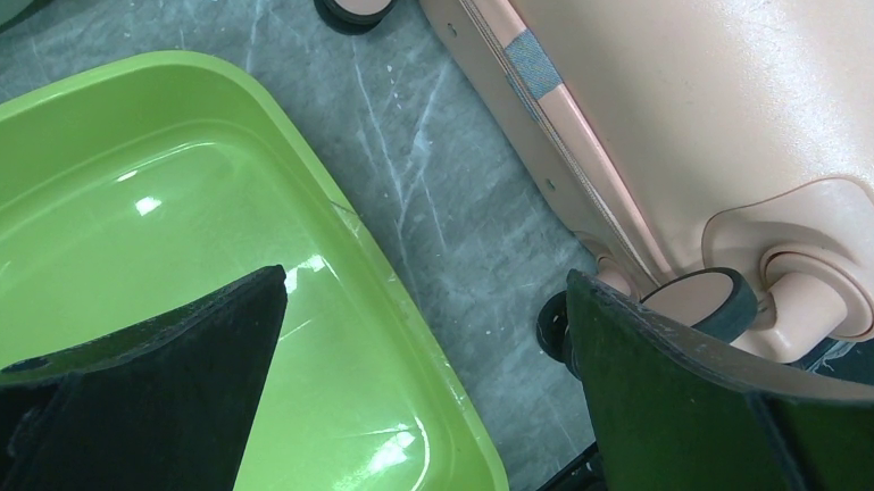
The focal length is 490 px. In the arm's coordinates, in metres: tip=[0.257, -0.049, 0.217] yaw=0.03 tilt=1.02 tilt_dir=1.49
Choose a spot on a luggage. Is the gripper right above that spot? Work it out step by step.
Luggage: at (697, 76)
Going straight down, the gripper lands at: (394, 279)
Error right in the image ≈ 0.100 m
Error up in the image ≈ 0.075 m
Image right, in the arm's axes = (cos(yaw), sin(yaw)) = (cos(0.03), sin(0.03)) = (1.000, 0.030)
Image up, in the arm's axes = (-sin(yaw), cos(yaw)) = (-0.030, 1.000)
Move = error right × image right + error up × image up = 0.100 × (1.000, 0.030) + 0.075 × (-0.030, 1.000) = (0.098, 0.078) m
New position = tip + move = (0.257, -0.049) + (0.098, 0.078) = (0.355, 0.029) m
Length of the move = √(0.098² + 0.078²) = 0.125 m
Lined up (within 0.02 m)? 0.125 ≥ 0.02, so no
